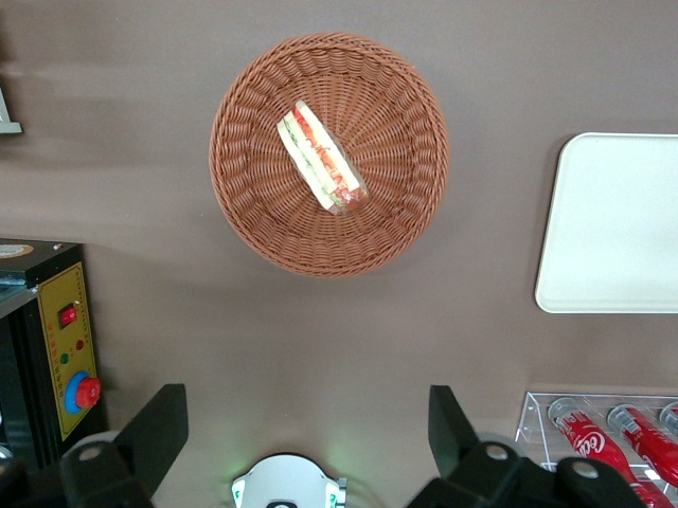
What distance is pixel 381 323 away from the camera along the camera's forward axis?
0.634 metres

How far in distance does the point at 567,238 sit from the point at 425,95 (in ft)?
1.007

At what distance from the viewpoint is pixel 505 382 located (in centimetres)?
67.5

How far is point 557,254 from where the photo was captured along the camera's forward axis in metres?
0.604

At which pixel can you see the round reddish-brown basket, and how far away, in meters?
(244, 223), 0.528 meters

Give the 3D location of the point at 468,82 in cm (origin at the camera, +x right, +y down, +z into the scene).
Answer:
(16.3, -22.9, 52.6)

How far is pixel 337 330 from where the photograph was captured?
637 mm

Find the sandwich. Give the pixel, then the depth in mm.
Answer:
(321, 159), 454 mm

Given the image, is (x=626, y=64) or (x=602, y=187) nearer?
(x=626, y=64)

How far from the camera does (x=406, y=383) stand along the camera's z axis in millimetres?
671

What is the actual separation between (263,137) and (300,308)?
253 mm

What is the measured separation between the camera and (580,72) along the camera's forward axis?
1.726 feet

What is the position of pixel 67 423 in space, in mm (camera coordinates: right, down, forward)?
(-383, 230, 570)

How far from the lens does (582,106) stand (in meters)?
0.540

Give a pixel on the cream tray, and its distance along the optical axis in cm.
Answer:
(613, 223), 59.1 cm

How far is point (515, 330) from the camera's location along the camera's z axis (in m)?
0.645

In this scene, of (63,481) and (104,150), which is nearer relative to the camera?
(63,481)

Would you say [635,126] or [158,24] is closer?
[158,24]

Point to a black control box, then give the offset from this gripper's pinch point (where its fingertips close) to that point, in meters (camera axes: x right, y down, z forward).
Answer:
(64, 348), offset (-0.365, 0.069, 0.390)

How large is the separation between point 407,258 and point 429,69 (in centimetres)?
25.5

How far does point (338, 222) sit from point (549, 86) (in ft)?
1.074
